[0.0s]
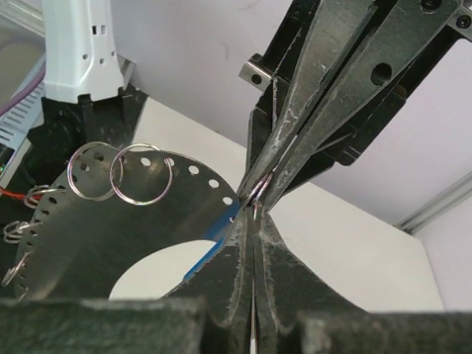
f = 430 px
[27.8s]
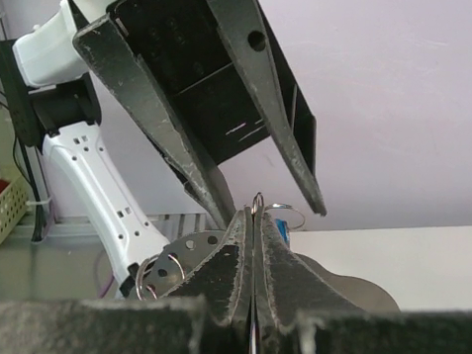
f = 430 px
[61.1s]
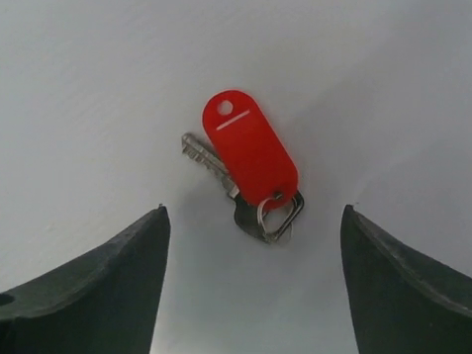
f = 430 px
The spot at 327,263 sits 15.4 cm from the camera.
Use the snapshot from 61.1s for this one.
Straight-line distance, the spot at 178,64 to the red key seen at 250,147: 4.5 cm.
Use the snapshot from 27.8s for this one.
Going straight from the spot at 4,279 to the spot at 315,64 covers 61.3 cm.
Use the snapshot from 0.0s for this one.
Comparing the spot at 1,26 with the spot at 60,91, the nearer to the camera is the spot at 60,91.
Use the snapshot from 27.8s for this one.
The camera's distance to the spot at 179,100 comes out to 21.9 cm.
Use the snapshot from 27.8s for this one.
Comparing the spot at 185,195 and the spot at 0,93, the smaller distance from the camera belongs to the spot at 0,93.
